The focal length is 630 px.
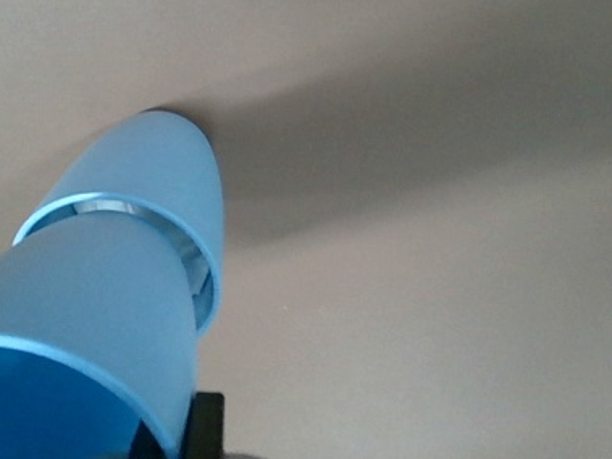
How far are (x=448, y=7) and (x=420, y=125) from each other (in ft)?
0.19

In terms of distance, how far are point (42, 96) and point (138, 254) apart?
0.17 meters

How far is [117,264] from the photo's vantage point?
153 millimetres

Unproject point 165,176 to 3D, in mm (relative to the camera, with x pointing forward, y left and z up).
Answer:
(214, 49, 18)

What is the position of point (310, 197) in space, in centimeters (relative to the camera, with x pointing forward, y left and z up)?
(33.3, -0.2, 1.7)

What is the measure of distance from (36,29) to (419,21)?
0.18m

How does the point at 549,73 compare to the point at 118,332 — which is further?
the point at 549,73

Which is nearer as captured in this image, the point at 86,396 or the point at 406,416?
the point at 86,396

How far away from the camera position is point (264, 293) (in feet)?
1.21

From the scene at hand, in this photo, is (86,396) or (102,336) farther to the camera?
(86,396)

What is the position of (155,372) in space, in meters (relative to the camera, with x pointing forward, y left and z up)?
(0.130, 0.032, -0.030)

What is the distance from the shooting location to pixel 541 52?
29.4 cm

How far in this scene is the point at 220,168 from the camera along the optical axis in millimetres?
321

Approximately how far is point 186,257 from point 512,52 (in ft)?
0.60

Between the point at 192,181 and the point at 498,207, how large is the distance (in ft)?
0.59

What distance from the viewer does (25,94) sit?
29.4 centimetres

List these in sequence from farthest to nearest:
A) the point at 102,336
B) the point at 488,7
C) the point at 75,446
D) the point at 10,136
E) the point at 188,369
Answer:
1. the point at 10,136
2. the point at 488,7
3. the point at 75,446
4. the point at 188,369
5. the point at 102,336

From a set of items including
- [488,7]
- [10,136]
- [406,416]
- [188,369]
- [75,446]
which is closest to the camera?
[188,369]

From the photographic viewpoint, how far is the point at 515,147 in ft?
1.05

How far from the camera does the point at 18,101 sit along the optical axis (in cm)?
29.6

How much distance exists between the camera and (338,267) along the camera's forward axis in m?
0.36

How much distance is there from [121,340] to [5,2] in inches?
8.48

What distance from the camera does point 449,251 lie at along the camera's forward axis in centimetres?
35.4
